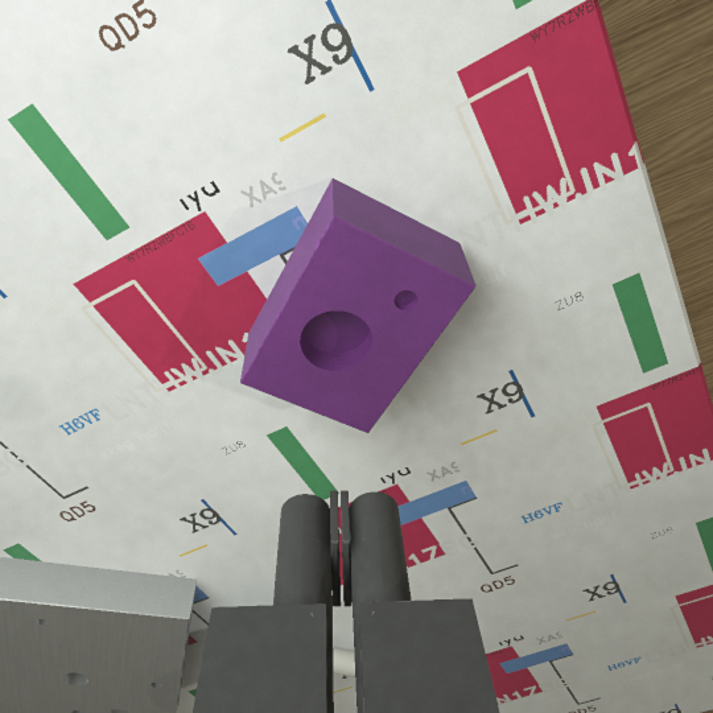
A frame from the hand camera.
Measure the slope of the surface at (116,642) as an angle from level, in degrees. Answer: 0
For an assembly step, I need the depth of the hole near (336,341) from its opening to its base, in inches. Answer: 0.5
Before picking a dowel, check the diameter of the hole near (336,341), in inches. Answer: 1.0
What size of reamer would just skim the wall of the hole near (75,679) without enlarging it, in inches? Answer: 0.5
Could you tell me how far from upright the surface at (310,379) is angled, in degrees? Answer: 90
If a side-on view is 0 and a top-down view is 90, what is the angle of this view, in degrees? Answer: 55
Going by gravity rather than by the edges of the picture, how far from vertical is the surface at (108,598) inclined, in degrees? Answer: 0
